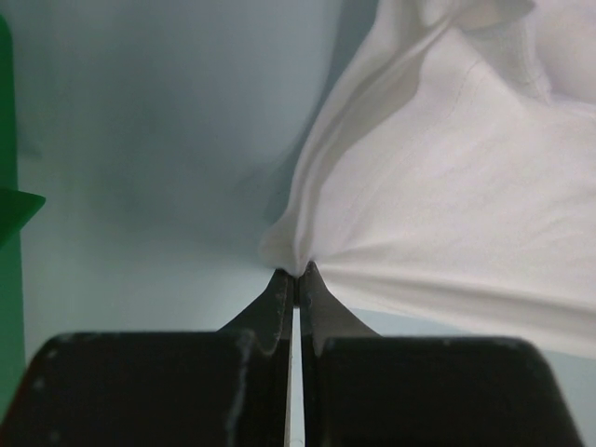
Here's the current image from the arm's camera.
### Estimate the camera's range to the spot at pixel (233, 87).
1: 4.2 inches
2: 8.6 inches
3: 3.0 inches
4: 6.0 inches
1

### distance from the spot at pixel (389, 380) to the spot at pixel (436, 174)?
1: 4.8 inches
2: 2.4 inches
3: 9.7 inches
1

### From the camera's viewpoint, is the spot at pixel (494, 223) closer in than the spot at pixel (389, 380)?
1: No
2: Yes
1

